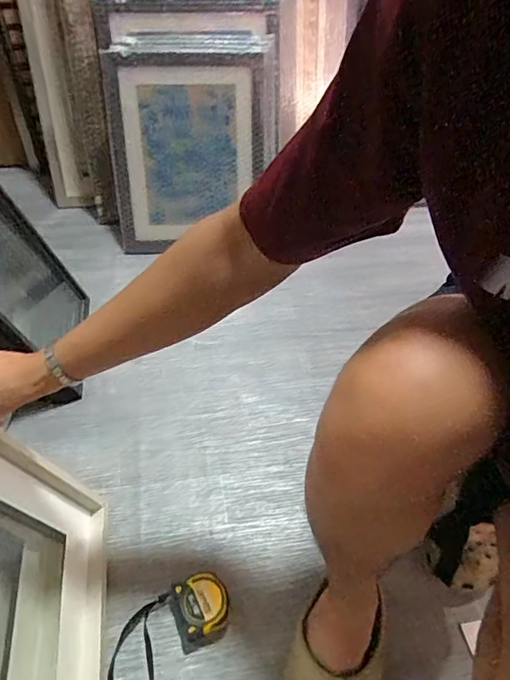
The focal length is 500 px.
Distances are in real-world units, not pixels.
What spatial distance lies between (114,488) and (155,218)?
0.629m

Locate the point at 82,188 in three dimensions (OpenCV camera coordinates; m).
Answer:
(-0.432, -0.380, 1.262)

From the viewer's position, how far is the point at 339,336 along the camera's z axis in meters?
1.038

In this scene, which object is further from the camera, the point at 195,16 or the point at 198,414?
the point at 195,16

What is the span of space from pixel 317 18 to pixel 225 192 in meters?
0.506

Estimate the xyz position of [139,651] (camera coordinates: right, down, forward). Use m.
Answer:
(-0.142, 0.383, 0.621)

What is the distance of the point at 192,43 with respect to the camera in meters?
1.037

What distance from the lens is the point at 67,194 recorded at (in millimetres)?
1260

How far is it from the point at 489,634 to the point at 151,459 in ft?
1.714

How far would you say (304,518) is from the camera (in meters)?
0.738

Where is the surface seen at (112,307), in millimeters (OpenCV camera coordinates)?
(-133, -30, 471)

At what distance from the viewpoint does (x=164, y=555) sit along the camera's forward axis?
69.7 cm

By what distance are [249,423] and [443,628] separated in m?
0.401

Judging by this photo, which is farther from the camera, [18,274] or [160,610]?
[18,274]

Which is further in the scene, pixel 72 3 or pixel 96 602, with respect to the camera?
pixel 72 3

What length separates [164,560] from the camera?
0.692 metres

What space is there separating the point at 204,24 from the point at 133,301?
0.874m

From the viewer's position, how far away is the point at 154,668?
1.999 feet

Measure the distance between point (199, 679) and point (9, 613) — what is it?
23.8 centimetres

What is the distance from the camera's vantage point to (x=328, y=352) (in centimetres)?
99.2

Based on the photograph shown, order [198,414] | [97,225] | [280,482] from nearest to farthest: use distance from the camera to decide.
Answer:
[280,482] < [198,414] < [97,225]

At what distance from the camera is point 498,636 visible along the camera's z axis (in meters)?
0.434

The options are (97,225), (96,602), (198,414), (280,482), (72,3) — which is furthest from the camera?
(97,225)
